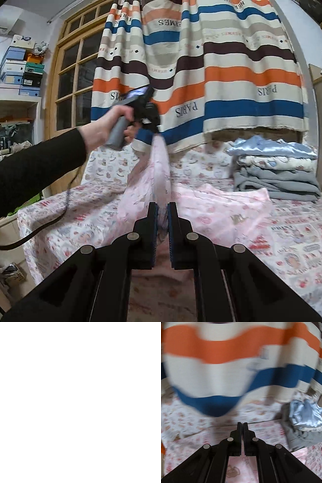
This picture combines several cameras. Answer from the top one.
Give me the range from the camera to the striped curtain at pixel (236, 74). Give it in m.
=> approximately 0.463 m
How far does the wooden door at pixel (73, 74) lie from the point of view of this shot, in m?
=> approximately 0.985 m
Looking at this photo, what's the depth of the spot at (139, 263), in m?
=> approximately 0.063 m
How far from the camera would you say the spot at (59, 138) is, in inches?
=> approximately 9.1 in
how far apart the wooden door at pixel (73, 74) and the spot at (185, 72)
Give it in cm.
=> approximately 104.7 cm
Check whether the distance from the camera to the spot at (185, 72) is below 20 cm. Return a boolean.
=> false
